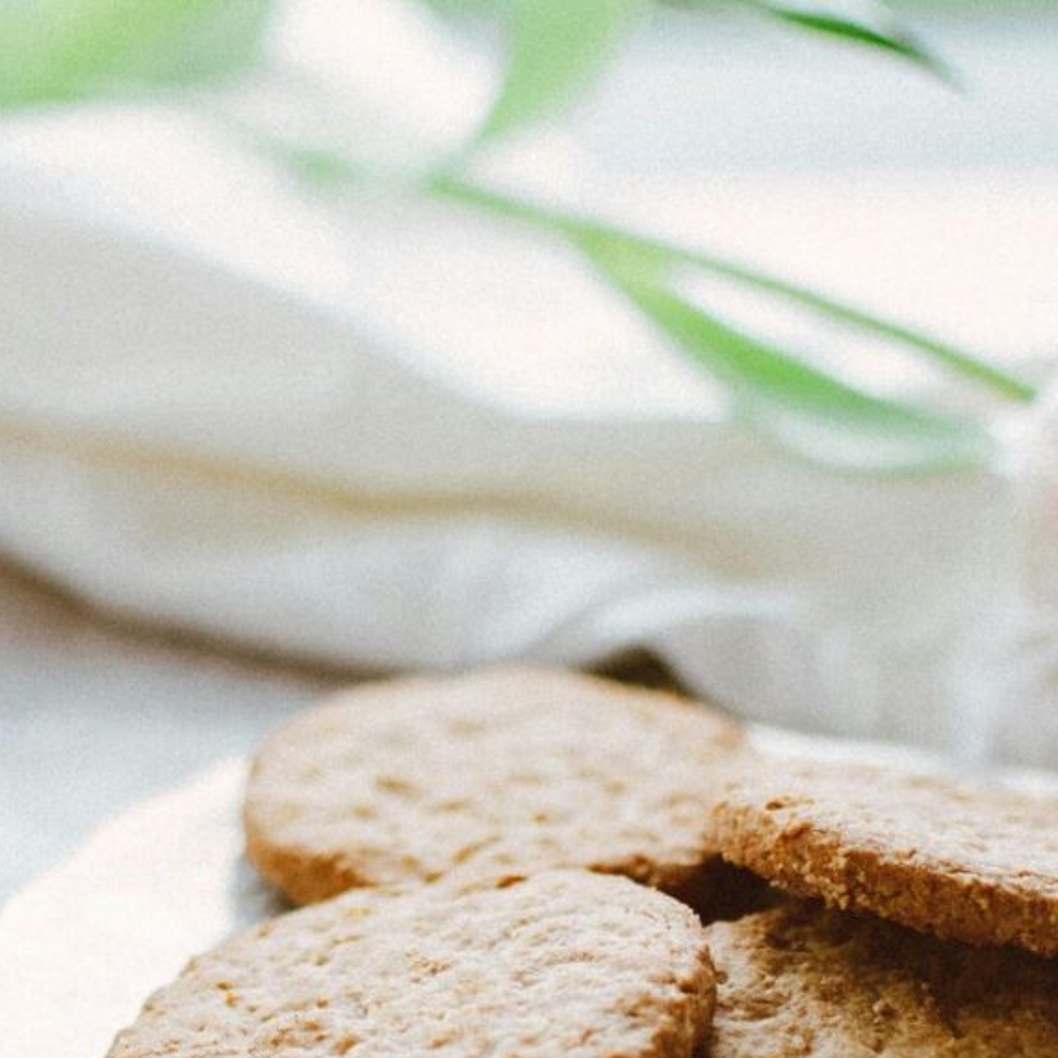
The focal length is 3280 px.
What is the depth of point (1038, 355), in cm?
53.0
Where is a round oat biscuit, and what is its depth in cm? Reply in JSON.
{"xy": [411, 1042], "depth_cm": 37.2}
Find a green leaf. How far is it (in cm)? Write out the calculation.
Position in the image: (760, 362)
Edges: (435, 173), (988, 459)
Span in the image = √((988 - 435)² + (459 - 173)²) = 623 px
Real span ≈ 9.7 cm
Distance from the camera = focal length × real span / span in the image = 3280 × 9.7 / 623 = 51.1 cm
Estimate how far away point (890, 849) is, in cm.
38.0
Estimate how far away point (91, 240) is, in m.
0.539
